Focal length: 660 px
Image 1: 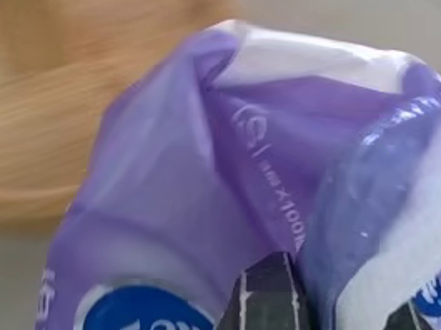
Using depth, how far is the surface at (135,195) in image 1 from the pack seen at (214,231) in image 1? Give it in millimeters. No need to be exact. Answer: The distance of the surface at (135,195) in image 1 from the pack seen at (214,231) in image 1 is about 15 millimetres.
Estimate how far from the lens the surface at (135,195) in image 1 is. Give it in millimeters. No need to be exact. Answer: The surface at (135,195) in image 1 lies at roughly 114 millimetres from the camera.
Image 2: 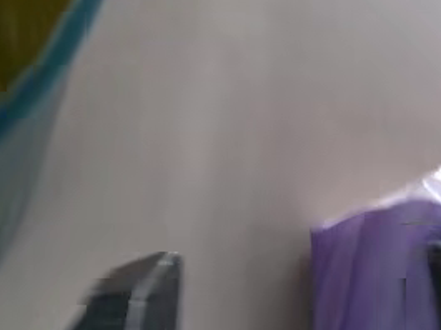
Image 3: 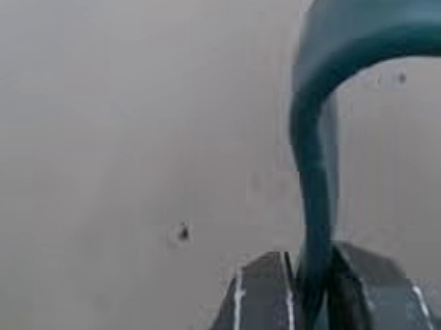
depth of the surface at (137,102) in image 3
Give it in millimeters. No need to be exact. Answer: The distance between the lens and the surface at (137,102) in image 3 is 184 millimetres.
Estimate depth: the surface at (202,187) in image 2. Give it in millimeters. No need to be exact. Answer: Looking through the camera, the surface at (202,187) in image 2 is about 156 millimetres away.
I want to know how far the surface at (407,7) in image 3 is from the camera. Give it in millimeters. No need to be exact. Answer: The surface at (407,7) in image 3 sits 68 millimetres from the camera.
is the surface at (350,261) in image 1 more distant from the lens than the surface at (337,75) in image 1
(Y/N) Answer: N
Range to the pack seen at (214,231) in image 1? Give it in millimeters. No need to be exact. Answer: In camera coordinates, the pack seen at (214,231) in image 1 has a depth of 109 millimetres.
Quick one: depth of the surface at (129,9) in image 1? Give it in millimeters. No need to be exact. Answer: In camera coordinates, the surface at (129,9) in image 1 has a depth of 213 millimetres.
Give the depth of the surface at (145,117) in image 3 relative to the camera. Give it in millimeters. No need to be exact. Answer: Seen from the camera, the surface at (145,117) in image 3 lies at a depth of 179 millimetres.
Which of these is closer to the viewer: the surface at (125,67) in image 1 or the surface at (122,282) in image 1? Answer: Between the surface at (125,67) in image 1 and the surface at (122,282) in image 1, the lens is nearest to the surface at (122,282) in image 1.
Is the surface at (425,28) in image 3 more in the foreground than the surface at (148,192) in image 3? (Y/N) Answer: Y
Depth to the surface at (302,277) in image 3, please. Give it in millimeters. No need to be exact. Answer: Measured from the camera, the surface at (302,277) in image 3 is 89 millimetres away.
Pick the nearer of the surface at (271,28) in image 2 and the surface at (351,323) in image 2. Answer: Checking the surface at (271,28) in image 2 against the surface at (351,323) in image 2, the one with less depth is the surface at (351,323) in image 2.
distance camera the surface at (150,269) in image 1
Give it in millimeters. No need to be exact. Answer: The distance from the camera to the surface at (150,269) in image 1 is 110 millimetres.
